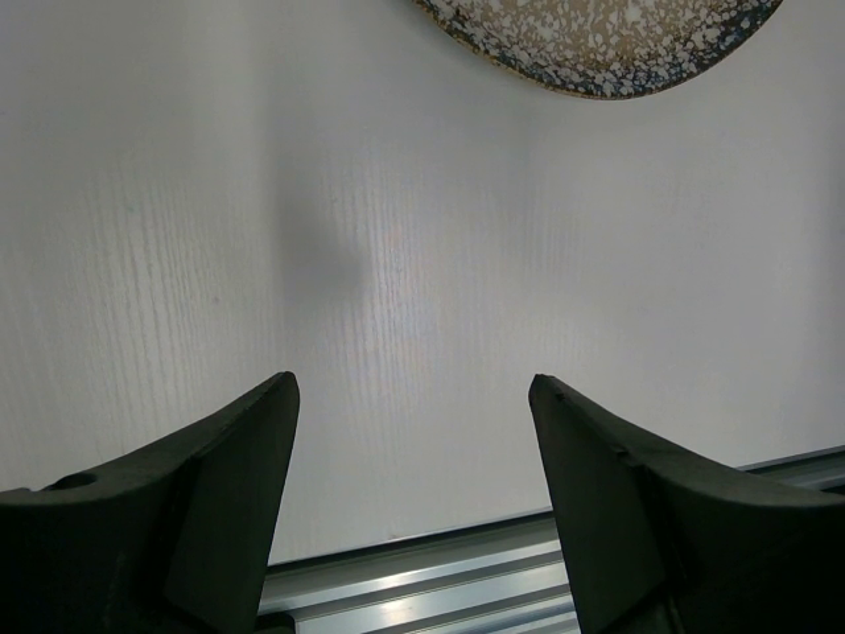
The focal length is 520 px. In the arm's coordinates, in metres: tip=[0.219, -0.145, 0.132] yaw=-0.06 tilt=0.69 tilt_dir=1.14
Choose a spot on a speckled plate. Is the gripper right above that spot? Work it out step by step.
Speckled plate: at (597, 49)
Where the gripper would land: (351, 306)
Gap right in the picture ≈ 0.124 m
Gap up in the picture ≈ 0.129 m
Picture right, in the arm's axes = (cos(yaw), sin(yaw)) = (cos(-0.06), sin(-0.06)) = (0.998, -0.060)
Picture up, in the arm's axes = (-sin(yaw), cos(yaw)) = (0.060, 0.998)
Move = gap right · picture right + gap up · picture up = 0.124 · (0.998, -0.060) + 0.129 · (0.060, 0.998) = (0.131, 0.121) m
Goal = tip + move = (0.219, -0.145) + (0.131, 0.121) = (0.350, -0.024) m
Length of the move = √(0.131² + 0.121²) = 0.178 m
Lined up (within 0.02 m)? 0.178 ≥ 0.02, so no
